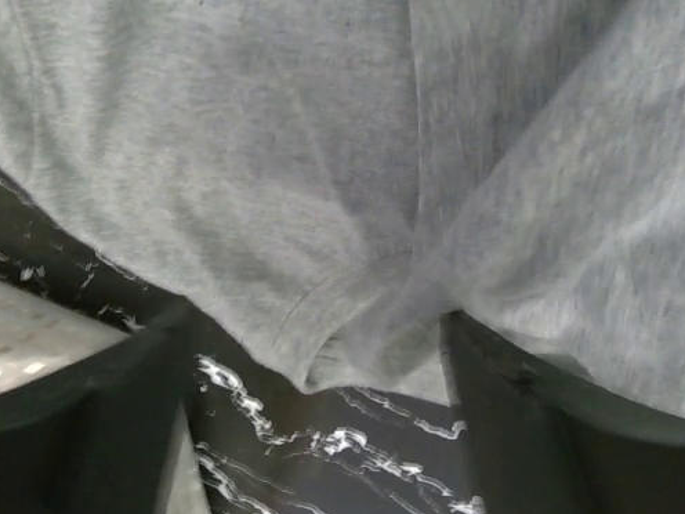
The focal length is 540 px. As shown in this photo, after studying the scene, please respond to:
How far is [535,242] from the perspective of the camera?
13.7cm

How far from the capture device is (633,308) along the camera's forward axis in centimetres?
14.1

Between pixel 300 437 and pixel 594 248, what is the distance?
190mm

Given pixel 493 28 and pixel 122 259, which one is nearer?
pixel 493 28

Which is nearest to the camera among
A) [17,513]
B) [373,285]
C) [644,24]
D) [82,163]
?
[17,513]

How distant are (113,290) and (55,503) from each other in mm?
210

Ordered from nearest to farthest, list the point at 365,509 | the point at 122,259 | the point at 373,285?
the point at 373,285
the point at 122,259
the point at 365,509

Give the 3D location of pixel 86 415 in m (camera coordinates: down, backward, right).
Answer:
(0.024, -0.080, -0.039)

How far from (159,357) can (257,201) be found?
0.083m

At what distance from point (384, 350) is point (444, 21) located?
0.106 meters

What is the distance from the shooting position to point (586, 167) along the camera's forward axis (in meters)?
0.123

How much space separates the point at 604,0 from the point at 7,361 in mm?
261

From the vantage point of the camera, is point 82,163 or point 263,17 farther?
point 82,163

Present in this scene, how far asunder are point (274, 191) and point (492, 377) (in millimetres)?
100

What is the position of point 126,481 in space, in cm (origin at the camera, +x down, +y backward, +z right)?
(4.1, -9.7, -3.9)

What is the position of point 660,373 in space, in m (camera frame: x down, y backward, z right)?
(0.031, -0.146, 0.086)

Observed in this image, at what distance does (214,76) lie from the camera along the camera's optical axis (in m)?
0.163

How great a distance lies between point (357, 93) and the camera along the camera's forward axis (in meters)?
0.148

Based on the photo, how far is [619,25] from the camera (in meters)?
0.107

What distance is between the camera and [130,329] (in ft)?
0.922

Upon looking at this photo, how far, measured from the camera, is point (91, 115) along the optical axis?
0.193m

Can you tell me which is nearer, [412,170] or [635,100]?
[635,100]

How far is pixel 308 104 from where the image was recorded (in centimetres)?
15.6
